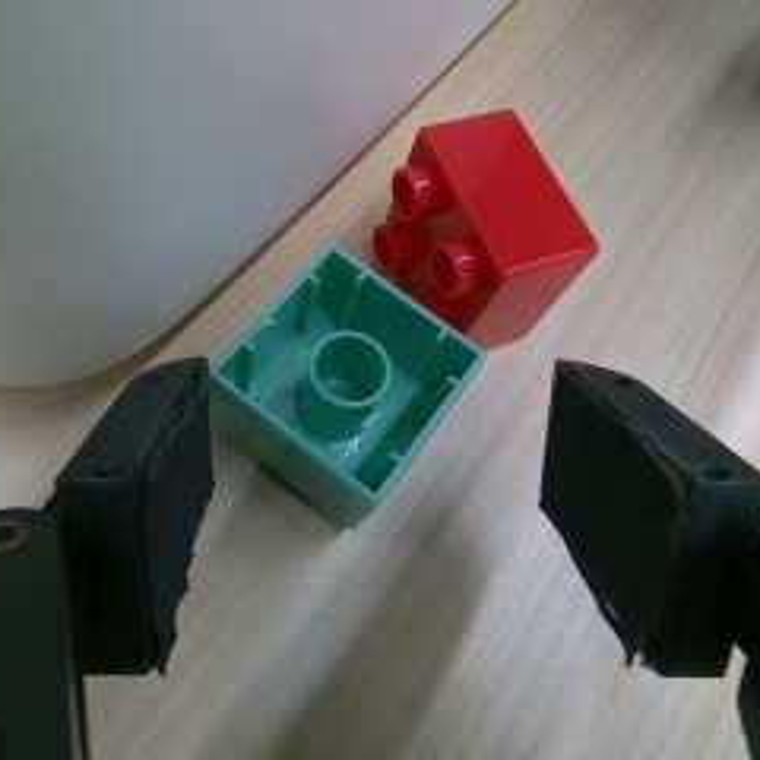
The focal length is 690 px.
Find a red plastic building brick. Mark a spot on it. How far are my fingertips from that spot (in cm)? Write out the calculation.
Where the fingertips would meet: pixel (381, 425), depth: about 11.4 cm
Red plastic building brick: pixel (482, 239), depth: about 10.8 cm
Forward = object depth - fingertip depth = 10.8 - 11.4 = -0.6 cm
Right of the fingertips: about 1.6 cm
Down from the fingertips: about -3.0 cm
Straight-line distance = sqrt(forward^2 + right^2 + down^2) = sqrt((-0.6)^2 + 1.6^2 + (-3.0)^2) = 3.5 cm
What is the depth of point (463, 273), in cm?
11.0
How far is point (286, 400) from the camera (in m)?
0.117
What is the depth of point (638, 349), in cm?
14.2
